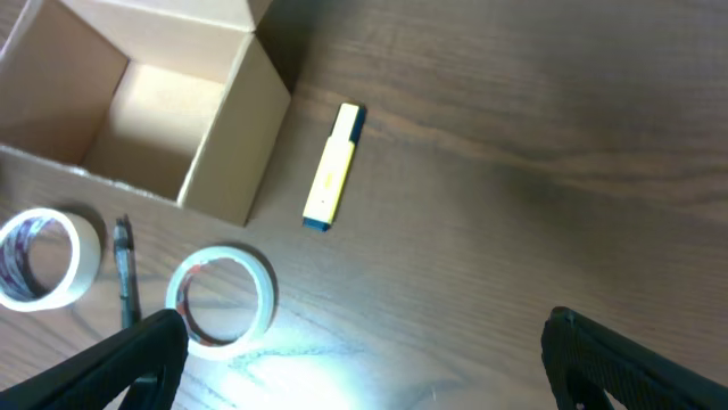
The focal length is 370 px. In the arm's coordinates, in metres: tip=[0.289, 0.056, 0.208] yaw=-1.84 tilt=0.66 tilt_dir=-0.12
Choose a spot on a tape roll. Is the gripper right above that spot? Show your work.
Tape roll: pixel (21, 300)
Where the gripper would land: (391, 304)
Offset right in the picture ≈ -0.339 m
Offset up in the picture ≈ -0.002 m
Picture right, in the arm's axes = (cos(yaw), sin(yaw)) = (cos(-1.84), sin(-1.84)) = (-0.266, -0.964)
Picture up, in the arm's axes = (-sin(yaw), cos(yaw)) = (0.964, -0.266)
Move = offset right * picture right + offset up * picture up = -0.339 * (-0.266, -0.964) + (-0.002) * (0.964, -0.266) = (0.088, 0.327) m
Goal = tip + move = (0.289, 0.056) + (0.088, 0.327) = (0.377, 0.383) m
Distance to move = sqrt(0.088^2 + 0.327^2) = 0.339 m
Lined up (within 0.02 m)? 0.339 >= 0.02, so no
